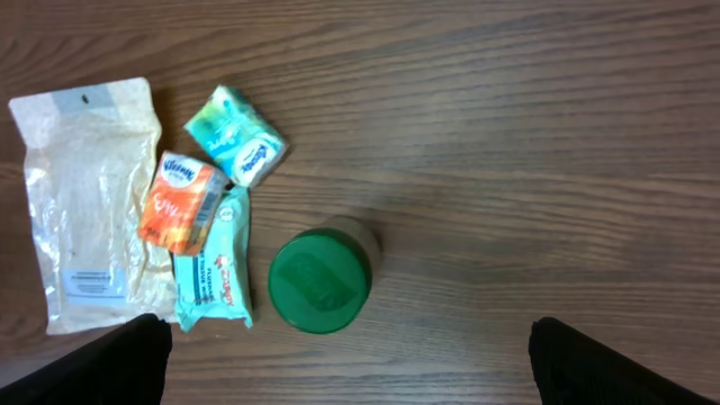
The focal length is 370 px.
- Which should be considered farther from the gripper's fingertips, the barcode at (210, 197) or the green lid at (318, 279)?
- The barcode.
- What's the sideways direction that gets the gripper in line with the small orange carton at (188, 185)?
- Left.
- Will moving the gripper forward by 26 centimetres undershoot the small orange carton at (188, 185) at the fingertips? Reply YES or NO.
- NO.
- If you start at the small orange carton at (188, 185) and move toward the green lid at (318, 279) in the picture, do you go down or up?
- Down.
